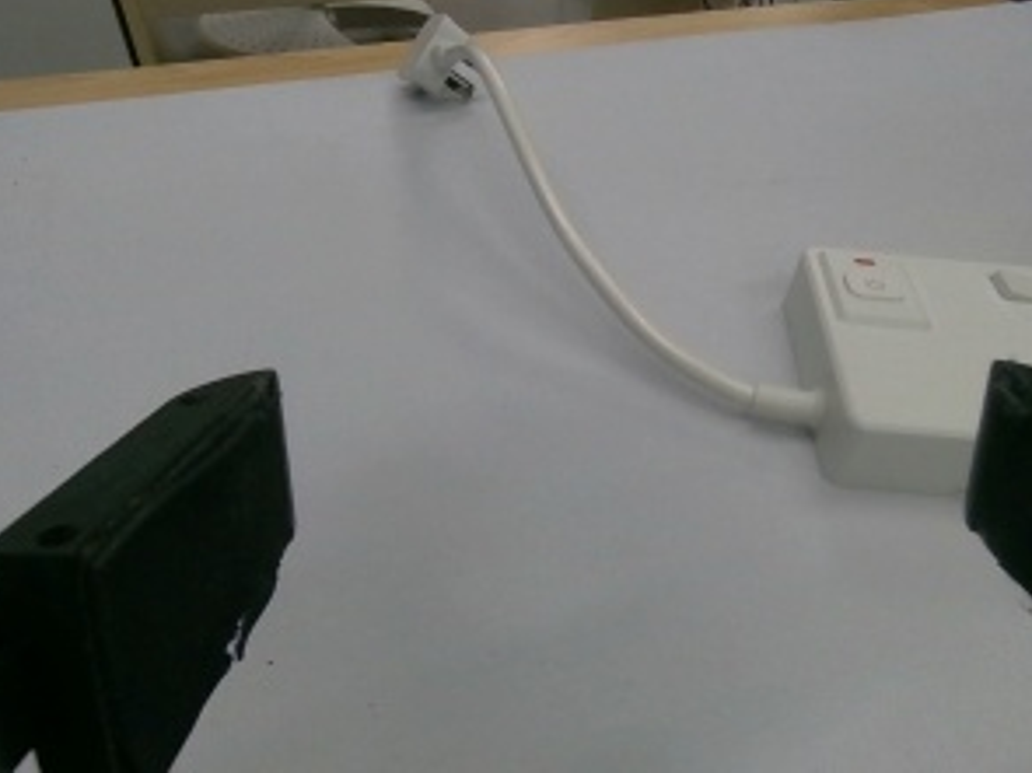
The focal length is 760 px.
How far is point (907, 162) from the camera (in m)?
0.362
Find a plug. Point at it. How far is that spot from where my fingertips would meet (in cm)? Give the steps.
Where the fingertips would meet: at (618, 396), depth ≈ 11.2 cm
Plug: at (439, 50), depth ≈ 35.9 cm
Forward = object depth - fingertip depth = 35.9 - 11.2 = 24.7 cm
Right of the fingertips ≈ -6.1 cm
Down from the fingertips ≈ -15.0 cm
Straight-line distance = √(forward² + right² + down²) = √(24.7² + (-6.1)² + (-15.0)²) = 29.5 cm
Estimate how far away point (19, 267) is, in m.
0.266
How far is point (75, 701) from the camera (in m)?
0.060
